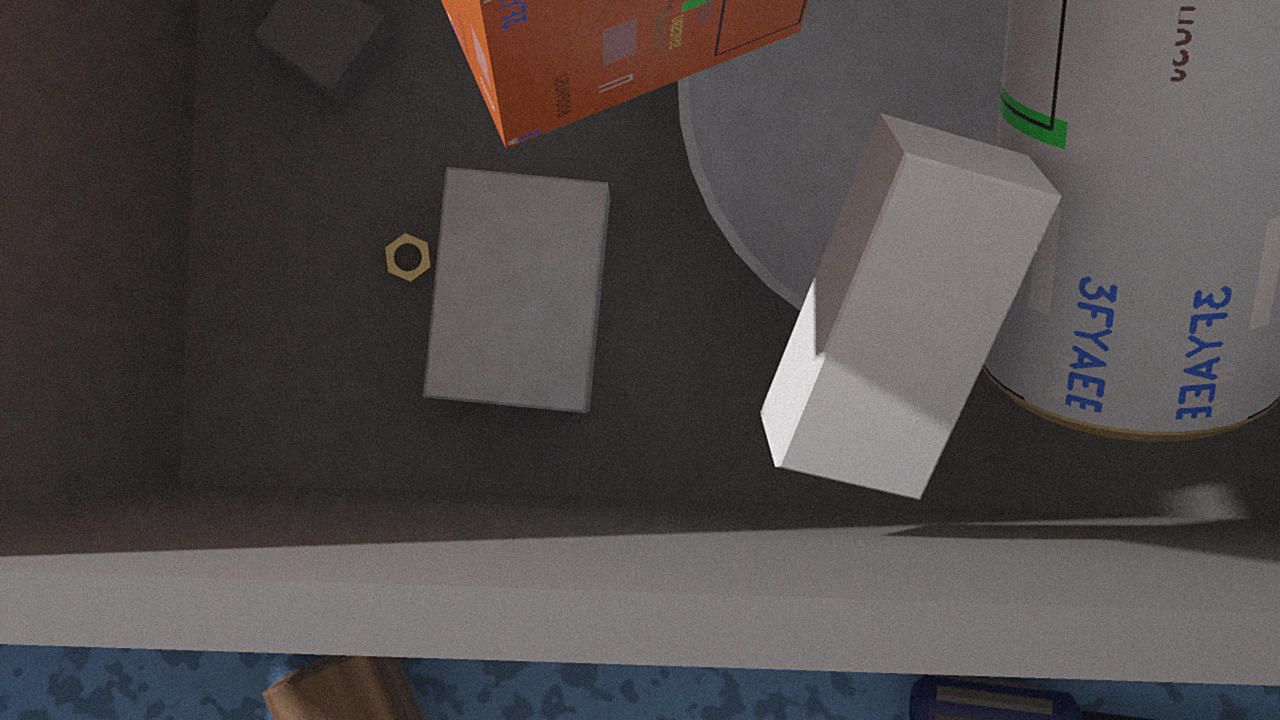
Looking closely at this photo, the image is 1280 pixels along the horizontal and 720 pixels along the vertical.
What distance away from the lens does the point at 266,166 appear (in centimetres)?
47.2

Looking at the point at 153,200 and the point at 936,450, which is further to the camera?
the point at 153,200

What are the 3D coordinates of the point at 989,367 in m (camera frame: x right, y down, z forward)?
(0.087, 0.002, 0.380)

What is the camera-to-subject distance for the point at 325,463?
1.541 feet

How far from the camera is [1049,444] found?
470mm

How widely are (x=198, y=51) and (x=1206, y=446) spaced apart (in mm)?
333

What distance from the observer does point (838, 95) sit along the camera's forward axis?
1.535 ft

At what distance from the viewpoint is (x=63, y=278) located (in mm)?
370

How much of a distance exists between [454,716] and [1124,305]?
9.55 inches

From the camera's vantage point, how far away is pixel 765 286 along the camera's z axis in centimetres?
47.1

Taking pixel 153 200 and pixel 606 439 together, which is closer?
pixel 153 200

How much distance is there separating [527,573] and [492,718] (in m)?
0.213

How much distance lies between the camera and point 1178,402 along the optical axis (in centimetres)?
35.0

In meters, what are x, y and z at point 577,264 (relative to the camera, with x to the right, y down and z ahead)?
(-0.018, -0.027, 0.434)

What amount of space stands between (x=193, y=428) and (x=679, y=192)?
0.166 metres

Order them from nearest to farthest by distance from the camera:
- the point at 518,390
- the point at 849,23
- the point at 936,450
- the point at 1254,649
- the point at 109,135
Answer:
the point at 1254,649 < the point at 936,450 < the point at 109,135 < the point at 518,390 < the point at 849,23

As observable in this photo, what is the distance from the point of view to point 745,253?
0.420 meters
